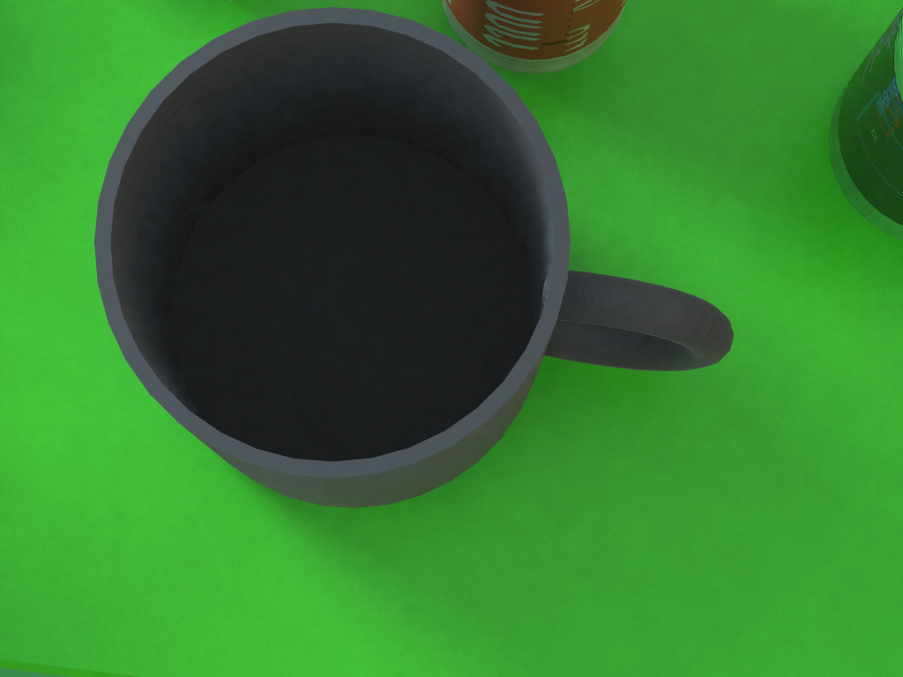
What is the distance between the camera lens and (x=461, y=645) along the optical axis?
23.03 inches

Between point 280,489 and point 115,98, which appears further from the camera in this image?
point 115,98

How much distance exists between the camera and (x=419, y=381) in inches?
23.14

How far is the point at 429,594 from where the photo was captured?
0.586 m

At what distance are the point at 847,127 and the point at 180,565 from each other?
179mm

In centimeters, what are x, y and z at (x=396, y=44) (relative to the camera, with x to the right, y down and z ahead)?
(-1.1, -5.6, 49.5)

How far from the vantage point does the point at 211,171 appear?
1.857ft

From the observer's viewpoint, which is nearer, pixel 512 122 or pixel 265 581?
pixel 512 122

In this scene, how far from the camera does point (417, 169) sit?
1.946 ft

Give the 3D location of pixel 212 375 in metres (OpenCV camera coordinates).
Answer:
(-0.054, 0.008, 0.588)

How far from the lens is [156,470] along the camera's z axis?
1.933 ft

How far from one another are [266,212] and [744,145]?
111mm

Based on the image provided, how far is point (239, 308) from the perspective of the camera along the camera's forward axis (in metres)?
0.589

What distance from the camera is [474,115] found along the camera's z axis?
521mm

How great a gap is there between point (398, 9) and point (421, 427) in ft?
0.321

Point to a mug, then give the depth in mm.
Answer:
(356, 258), 591 mm

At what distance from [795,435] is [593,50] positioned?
3.93 inches

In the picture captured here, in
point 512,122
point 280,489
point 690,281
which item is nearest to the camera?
point 512,122
